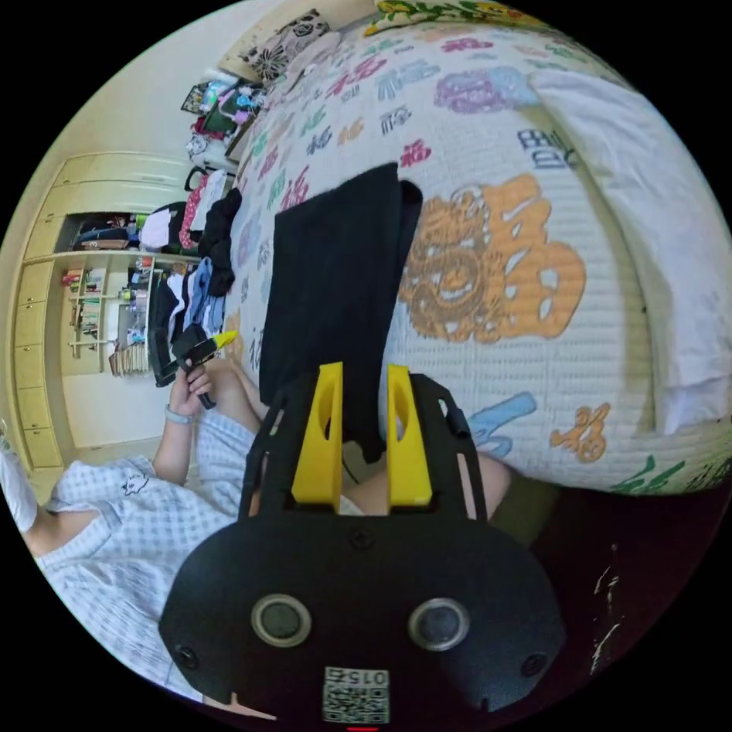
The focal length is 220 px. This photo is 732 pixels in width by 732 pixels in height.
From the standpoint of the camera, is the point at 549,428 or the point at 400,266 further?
the point at 400,266

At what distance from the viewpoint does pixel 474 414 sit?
184 mm

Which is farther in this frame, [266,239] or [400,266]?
[266,239]

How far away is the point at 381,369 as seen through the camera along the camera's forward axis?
0.25 m

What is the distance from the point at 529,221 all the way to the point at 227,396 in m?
0.67

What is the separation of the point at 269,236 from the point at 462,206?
1.451 ft

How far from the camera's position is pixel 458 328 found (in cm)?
19.5

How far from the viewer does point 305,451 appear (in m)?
0.07

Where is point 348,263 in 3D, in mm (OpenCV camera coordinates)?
(-24, -136, 271)

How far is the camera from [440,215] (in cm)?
19.4

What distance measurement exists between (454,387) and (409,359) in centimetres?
5.8

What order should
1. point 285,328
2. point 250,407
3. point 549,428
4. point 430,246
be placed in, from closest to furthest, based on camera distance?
point 549,428
point 430,246
point 285,328
point 250,407

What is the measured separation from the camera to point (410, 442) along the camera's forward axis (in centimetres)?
7.5

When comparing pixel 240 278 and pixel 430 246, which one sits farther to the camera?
pixel 240 278

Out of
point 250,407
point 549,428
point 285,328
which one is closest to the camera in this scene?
point 549,428

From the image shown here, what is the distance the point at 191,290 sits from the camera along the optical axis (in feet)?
2.01

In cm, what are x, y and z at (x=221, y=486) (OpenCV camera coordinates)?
(-29.9, 24.6, 34.8)

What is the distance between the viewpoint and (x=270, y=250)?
1.415 ft

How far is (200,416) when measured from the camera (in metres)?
0.45

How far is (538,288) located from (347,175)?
0.32 meters

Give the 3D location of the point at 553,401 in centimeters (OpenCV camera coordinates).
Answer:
(16.1, 2.9, 14.3)

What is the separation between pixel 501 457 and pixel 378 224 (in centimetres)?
29.2

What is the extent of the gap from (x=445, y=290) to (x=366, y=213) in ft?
0.50
